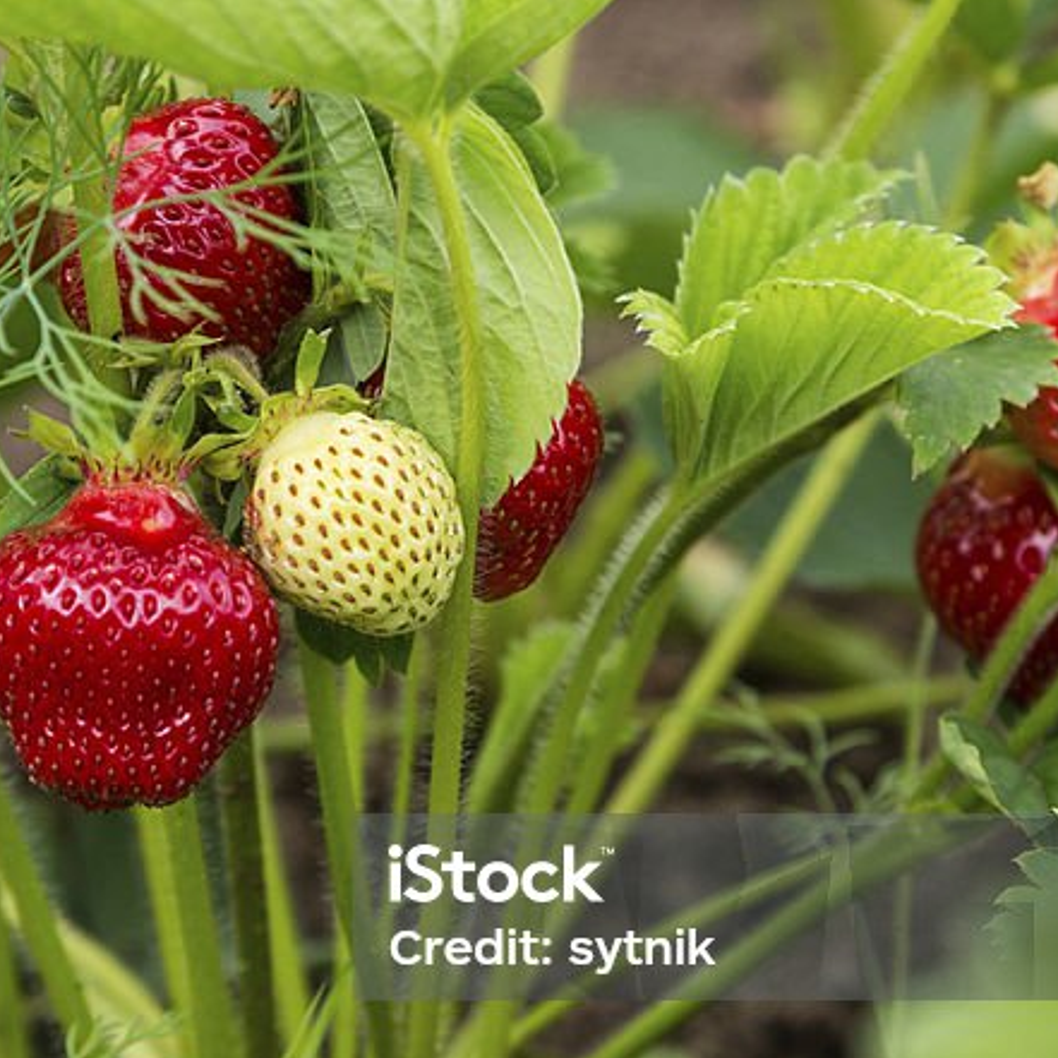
How far does the camera sit from point (457, 447)? Round it. Write numbers in words.
Sixteen inches
Measure the straight-line distance from the unripe white strawberry at (356, 521) to the thick stalk at (437, 800). Round it. Write numbers in words.
Two inches
depth from camera for the thick stalk at (437, 800)
Round it. Write numbers in words.
Eighteen inches
What is the direct line distance between point (493, 39) and the ripe red strawberry at (121, 641)? Round it. Write numbers in words.
Three inches
Say the depth of the unripe white strawberry at (356, 521). Round it. Write numbers in words.
Sixteen inches
In this picture, how far from the camera is the ripe red strawberry at (121, 641)? Round it. Write numbers in words.
Sixteen inches
